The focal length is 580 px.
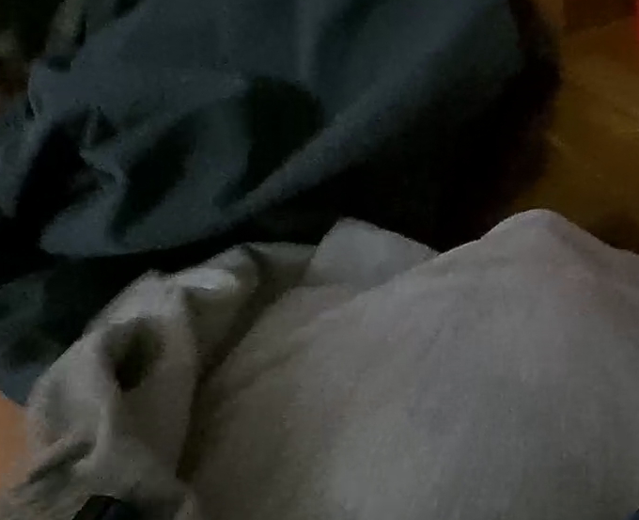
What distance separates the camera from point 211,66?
0.243m

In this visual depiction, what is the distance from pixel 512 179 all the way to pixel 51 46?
0.282 meters

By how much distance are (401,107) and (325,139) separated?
0.107 ft

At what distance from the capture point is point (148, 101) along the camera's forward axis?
0.709 ft

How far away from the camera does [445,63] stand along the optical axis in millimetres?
222

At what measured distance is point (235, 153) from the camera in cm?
21.4

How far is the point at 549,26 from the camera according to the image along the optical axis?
234 mm

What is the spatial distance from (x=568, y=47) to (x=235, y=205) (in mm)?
163

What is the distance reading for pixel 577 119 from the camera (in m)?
0.241

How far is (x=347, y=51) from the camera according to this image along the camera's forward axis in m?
0.231

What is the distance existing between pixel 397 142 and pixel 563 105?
87mm

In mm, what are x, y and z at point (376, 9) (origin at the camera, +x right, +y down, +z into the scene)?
(22, -107, 229)

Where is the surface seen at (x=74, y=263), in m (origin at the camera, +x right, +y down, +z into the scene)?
(-0.098, -0.001, 0.216)

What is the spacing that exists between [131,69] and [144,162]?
0.195 feet

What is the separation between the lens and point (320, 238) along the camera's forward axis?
22.5 cm

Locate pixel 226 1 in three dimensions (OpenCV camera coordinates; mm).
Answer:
(-43, -117, 240)

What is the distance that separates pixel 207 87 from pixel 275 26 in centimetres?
4.7

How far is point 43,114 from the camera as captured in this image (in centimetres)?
22.2
